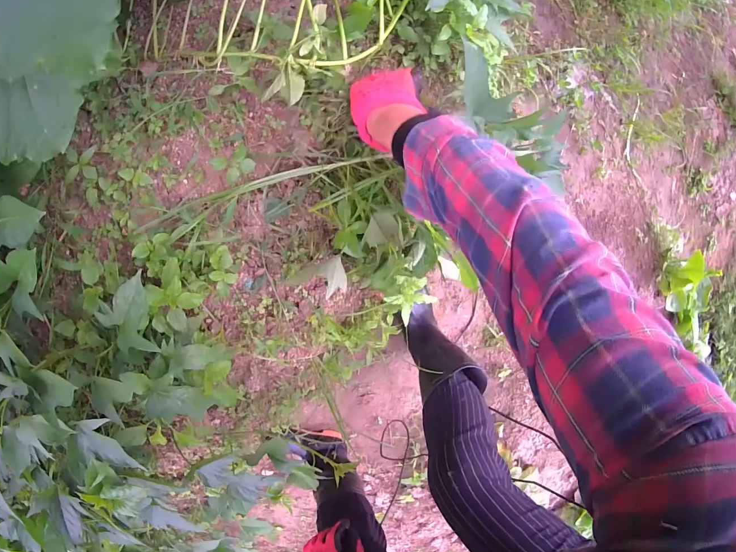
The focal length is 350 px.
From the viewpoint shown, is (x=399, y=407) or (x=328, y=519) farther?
(x=399, y=407)

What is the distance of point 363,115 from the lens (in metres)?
0.389

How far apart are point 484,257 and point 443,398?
0.364 meters

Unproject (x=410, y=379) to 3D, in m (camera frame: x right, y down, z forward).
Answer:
(0.110, 0.269, 0.865)

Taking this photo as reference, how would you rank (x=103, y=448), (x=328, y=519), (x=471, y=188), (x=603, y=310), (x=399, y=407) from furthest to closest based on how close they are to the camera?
(x=399, y=407) → (x=328, y=519) → (x=103, y=448) → (x=471, y=188) → (x=603, y=310)

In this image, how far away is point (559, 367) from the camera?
16.2cm

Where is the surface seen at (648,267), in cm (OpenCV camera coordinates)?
(85.6, -3.0, 80.2)

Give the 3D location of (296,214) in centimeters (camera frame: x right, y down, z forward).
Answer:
(-10.3, -9.0, 49.1)

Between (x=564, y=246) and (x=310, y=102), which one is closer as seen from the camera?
(x=564, y=246)

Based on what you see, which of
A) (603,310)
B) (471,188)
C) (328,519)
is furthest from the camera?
(328,519)

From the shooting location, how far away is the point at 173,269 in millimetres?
381

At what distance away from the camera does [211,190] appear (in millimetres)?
435

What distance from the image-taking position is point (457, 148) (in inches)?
10.39

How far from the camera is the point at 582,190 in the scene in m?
0.853

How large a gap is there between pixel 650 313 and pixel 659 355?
0.035 m

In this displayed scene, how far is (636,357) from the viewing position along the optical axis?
0.133m

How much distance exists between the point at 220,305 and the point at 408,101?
40.2 cm

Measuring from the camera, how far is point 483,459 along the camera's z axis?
1.303 feet

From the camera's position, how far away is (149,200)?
41.7 centimetres

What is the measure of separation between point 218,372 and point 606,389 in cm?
45.1

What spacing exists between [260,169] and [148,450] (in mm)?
403

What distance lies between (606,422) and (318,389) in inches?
27.03

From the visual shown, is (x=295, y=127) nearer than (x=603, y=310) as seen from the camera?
No
